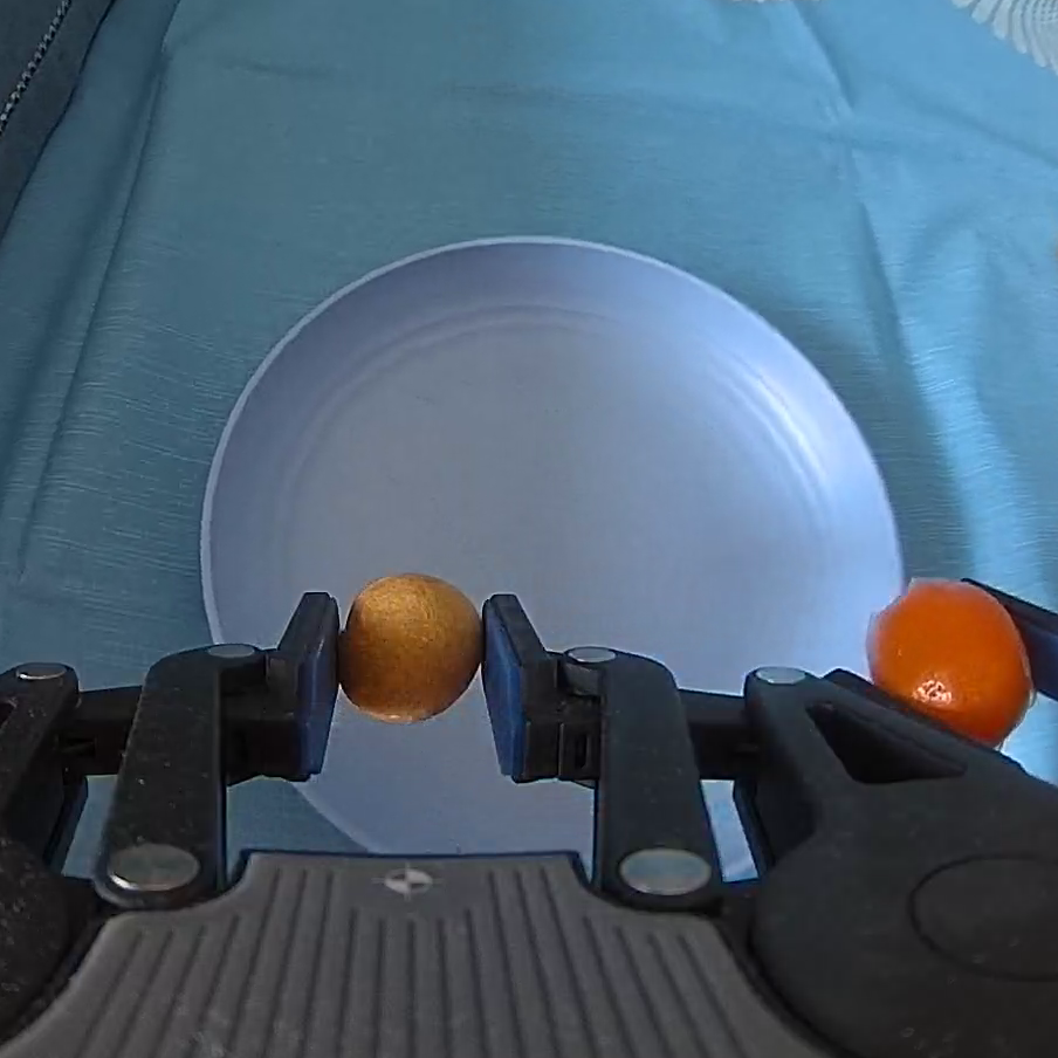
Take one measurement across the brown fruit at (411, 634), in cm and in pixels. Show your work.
Actual span ≈ 2.4 cm
Edge pixels: (408, 723), (414, 574)
Span in pixels = √((414 - 408)² + (723 - 574)²) = 149 px
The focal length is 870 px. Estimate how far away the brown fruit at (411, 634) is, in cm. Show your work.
Distance from the camera = focal length · actual span / span in pixels = 870 · 2.4 / 149 = 14.0 cm
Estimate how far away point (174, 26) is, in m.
0.346
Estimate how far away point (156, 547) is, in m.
0.229
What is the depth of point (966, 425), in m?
0.282
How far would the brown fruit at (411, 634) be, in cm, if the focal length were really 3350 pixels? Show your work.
Distance from the camera = focal length · actual span / span in pixels = 3350 · 2.4 / 149 = 54.0 cm
